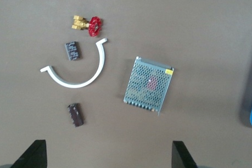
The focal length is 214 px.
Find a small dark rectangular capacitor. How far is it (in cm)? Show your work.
Pixel: (75, 115)
Endpoints: (72, 103), (79, 125)
Apparent size = √((79 - 72)² + (125 - 103)²) = 23 px
Actual size ≈ 6.7 cm
Distance from the camera = focal length × actual size / apparent size = 214 × 6.7 / 23 = 62.3 cm
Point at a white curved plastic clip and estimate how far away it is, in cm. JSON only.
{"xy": [82, 82], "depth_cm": 59.6}
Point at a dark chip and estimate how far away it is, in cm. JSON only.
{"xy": [73, 50], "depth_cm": 56.1}
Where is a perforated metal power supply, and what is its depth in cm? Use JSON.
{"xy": [148, 84], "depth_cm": 54.5}
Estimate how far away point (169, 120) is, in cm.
59.1
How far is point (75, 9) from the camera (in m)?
0.566
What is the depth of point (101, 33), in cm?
57.0
